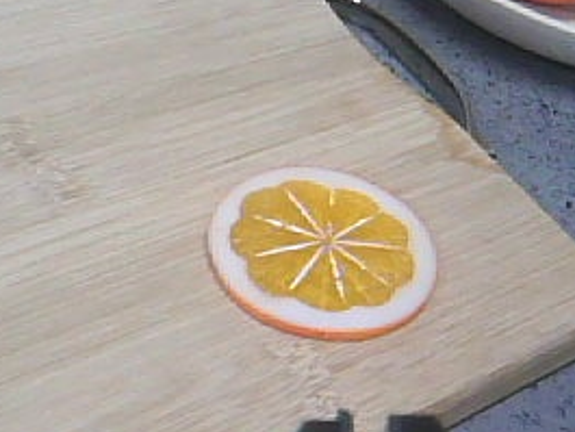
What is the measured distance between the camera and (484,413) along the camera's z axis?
0.263 metres

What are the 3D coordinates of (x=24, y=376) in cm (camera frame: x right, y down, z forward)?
(-5.8, 3.6, 24.3)

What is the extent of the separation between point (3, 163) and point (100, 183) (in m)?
0.026

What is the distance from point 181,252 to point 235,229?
1.5cm

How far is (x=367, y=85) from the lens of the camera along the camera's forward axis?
1.065 feet

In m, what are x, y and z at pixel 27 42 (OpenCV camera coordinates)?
(-0.076, -0.051, 0.321)

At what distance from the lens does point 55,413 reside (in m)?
0.237

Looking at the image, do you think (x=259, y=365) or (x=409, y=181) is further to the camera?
(x=409, y=181)

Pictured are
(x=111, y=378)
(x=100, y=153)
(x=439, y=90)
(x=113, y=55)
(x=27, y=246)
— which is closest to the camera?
(x=111, y=378)

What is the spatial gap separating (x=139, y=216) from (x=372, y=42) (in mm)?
124

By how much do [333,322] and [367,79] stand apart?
9.9 centimetres

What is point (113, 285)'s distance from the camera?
26.3 centimetres

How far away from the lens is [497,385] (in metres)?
0.259

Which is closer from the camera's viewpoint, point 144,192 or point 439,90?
point 144,192

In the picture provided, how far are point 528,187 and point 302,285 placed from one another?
0.099m

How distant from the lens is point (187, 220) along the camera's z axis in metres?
0.280

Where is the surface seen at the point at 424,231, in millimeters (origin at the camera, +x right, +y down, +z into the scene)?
(36, 4, 281)

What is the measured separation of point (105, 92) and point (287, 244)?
0.254 ft

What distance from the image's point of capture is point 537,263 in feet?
0.923

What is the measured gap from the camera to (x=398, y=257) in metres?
0.274

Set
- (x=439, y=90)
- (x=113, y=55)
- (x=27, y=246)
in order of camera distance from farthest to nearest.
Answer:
1. (x=439, y=90)
2. (x=113, y=55)
3. (x=27, y=246)

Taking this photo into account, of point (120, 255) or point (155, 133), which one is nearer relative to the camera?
point (120, 255)

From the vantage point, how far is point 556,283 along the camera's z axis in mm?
278
